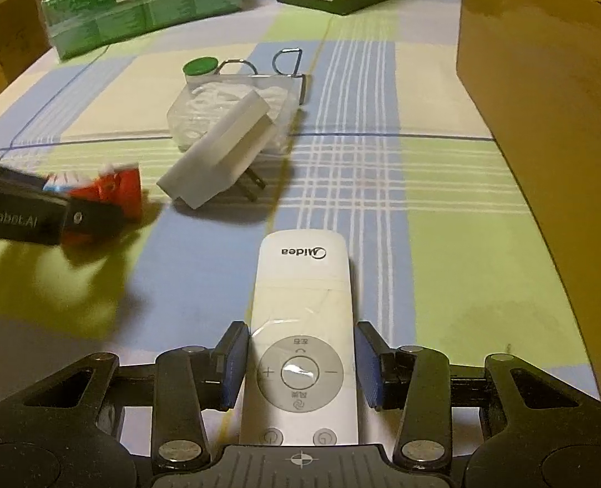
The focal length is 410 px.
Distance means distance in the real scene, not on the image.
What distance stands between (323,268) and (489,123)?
0.19 meters

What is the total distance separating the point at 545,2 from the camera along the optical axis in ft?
0.50

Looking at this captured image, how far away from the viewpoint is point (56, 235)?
0.15 m

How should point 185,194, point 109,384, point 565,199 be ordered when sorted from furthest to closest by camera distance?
point 185,194
point 565,199
point 109,384

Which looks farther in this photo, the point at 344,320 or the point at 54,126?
the point at 54,126

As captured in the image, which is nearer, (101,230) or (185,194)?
(101,230)

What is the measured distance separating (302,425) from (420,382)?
5.6cm

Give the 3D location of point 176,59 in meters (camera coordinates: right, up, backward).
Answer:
(-0.134, 0.198, -0.401)

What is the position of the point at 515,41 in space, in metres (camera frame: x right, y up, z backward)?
(0.126, 0.118, -0.199)

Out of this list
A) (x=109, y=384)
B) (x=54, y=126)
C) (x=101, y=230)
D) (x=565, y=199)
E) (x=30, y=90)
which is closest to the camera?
(x=109, y=384)

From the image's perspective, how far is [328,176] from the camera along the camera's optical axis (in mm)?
252

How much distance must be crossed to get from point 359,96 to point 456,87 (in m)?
0.09

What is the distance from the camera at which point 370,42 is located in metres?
0.39

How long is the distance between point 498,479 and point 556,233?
17.6 cm

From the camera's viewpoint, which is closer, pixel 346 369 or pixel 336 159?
pixel 346 369

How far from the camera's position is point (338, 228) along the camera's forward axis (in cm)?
22.3

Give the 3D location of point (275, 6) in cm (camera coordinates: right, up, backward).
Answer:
(-3.4, 31.8, -49.1)

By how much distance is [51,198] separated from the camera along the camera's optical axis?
0.15 m

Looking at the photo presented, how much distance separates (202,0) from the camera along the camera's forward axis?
460 millimetres

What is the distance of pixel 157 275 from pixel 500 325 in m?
0.17

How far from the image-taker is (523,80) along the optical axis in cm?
20.0

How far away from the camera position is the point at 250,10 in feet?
1.61

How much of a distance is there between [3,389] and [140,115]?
24.8cm
